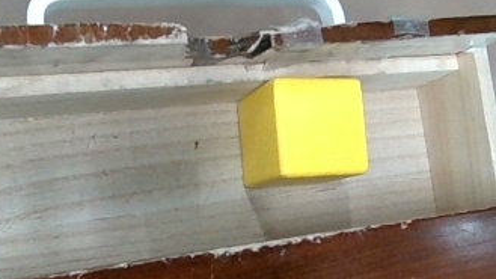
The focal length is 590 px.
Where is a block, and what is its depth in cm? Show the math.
Pixel: (303, 130)
Endpoints: (240, 135), (365, 124)
Size in pixels = sqrt((365 - 240)^2 + (135 - 124)^2) = 125 px
Real size ≈ 6.5 cm
Distance = focal length * real size / size in pixels = 590 * 6.5 / 125 = 30.7 cm
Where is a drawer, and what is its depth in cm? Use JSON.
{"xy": [71, 193], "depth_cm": 29.5}
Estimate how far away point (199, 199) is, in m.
0.317
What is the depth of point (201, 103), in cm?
31.4
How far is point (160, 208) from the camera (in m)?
0.310
